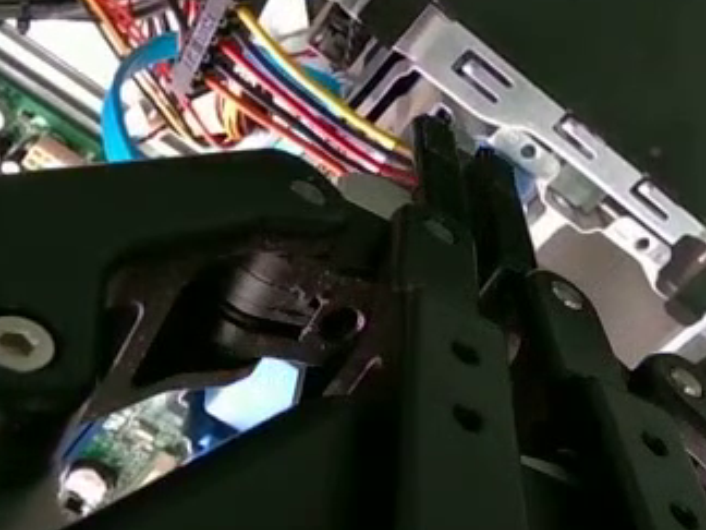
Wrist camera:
far object the surface at <149, 282> vs the surface at <42, 92>: surface at <42, 92>
viewer distance to the surface at <105, 7> (millimeters): 258
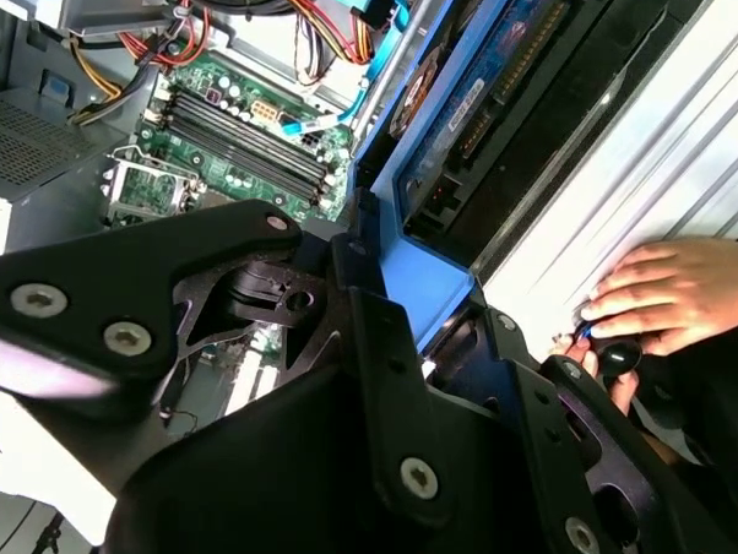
far object the surface at <451, 435> vs the surface at <323, 96>: surface at <323, 96>
viewer distance to the surface at <80, 38> (millimeters): 367
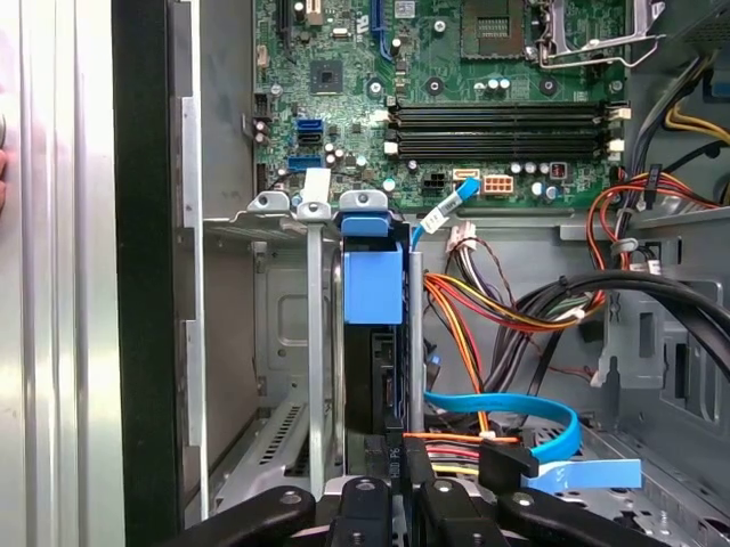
far object the surface at <526, 37> vs the surface at <729, 318>: surface at <526, 37>
viewer distance to the surface at <96, 150> (millimeters): 326
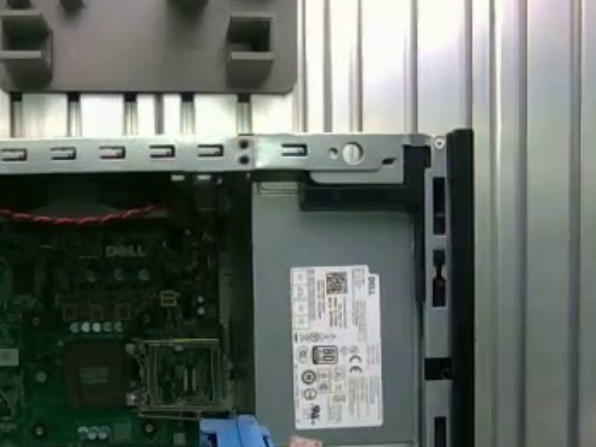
far object the surface at <512, 64> vs the surface at <12, 324>: surface at <512, 64>
viewer distance to the surface at <478, 193> (millimeters): 515
